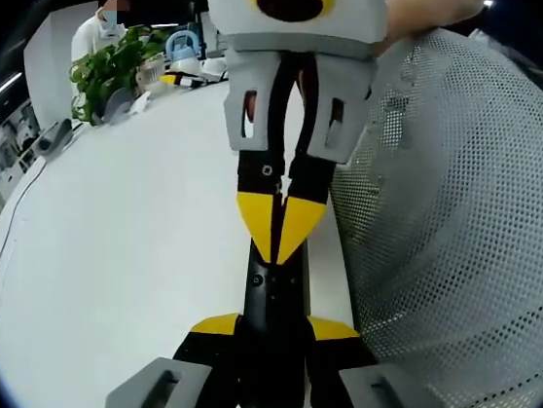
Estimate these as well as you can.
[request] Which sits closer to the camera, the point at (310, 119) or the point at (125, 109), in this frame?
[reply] The closer one is the point at (310, 119).
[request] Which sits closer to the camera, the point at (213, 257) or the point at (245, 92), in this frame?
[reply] The closer one is the point at (245, 92).
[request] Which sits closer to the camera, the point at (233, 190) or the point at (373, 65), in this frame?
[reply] The closer one is the point at (373, 65).
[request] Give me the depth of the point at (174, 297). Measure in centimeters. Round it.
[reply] The depth is 13 cm.
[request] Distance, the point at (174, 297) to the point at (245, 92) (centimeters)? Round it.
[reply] About 14 cm apart.
